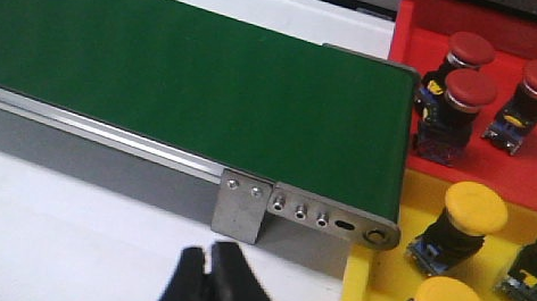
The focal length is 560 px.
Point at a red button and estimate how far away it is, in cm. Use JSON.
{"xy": [473, 49], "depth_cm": 44.7}
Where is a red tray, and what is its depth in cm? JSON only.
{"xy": [536, 180], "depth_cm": 46.3}
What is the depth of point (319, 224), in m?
0.34
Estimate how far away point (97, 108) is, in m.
0.37
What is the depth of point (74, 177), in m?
0.42
